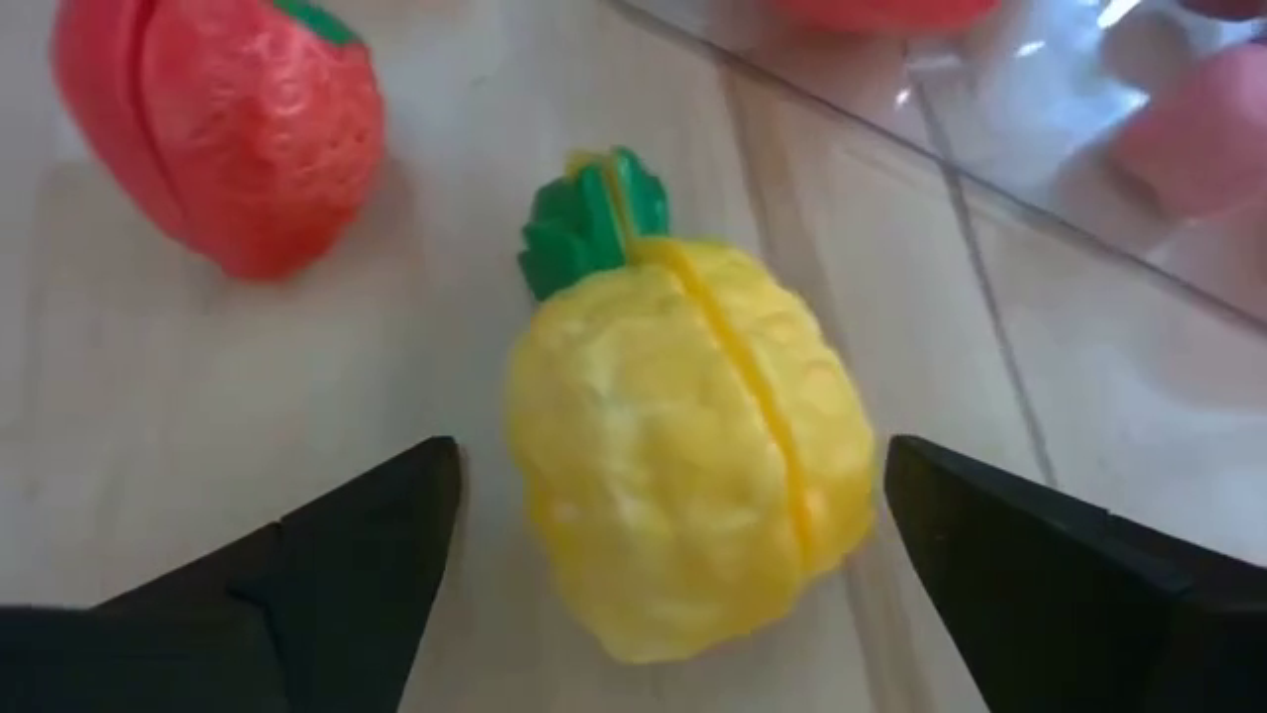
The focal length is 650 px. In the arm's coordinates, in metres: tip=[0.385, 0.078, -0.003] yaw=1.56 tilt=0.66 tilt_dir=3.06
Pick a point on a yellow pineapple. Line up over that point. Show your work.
Yellow pineapple: at (682, 476)
Going straight down, the gripper lands at: (694, 464)
Error right in the picture ≈ -0.007 m
Error up in the picture ≈ -0.006 m
Picture right, in the arm's axes = (cos(yaw), sin(yaw)) = (cos(1.56), sin(1.56)) = (0.011, 1.000)
Picture up, in the arm's axes = (-sin(yaw), cos(yaw)) = (-1.000, 0.011)
Move = error right * picture right + error up * picture up = -0.007 * (0.011, 1.000) + (-0.006) * (-1.000, 0.011) = (0.006, -0.007) m
New position = tip + move = (0.385, 0.078) + (0.006, -0.007) = (0.391, 0.071) m
Length of the move = sqrt(0.006^2 + (-0.007)^2) = 0.009 m
Lined up before moving (within 0.02 m)? 0.009 < 0.02, so yes
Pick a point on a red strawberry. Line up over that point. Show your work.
Red strawberry: at (218, 129)
Going straight down, the gripper lands at: (694, 464)
Error right in the picture ≈ -0.069 m
Error up in the picture ≈ 0.041 m
Picture right, in the arm's axes = (cos(yaw), sin(yaw)) = (cos(1.56), sin(1.56)) = (0.011, 1.000)
Picture up, in the arm's axes = (-sin(yaw), cos(yaw)) = (-1.000, 0.011)
Move = error right * picture right + error up * picture up = -0.069 * (0.011, 1.000) + 0.041 * (-1.000, 0.011) = (-0.042, -0.069) m
New position = tip + move = (0.385, 0.078) + (-0.042, -0.069) = (0.343, 0.009) m
Length of the move = sqrt((-0.042)^2 + (-0.069)^2) = 0.081 m
Lined up before moving (within 0.02 m)? 0.081 >= 0.02, so no
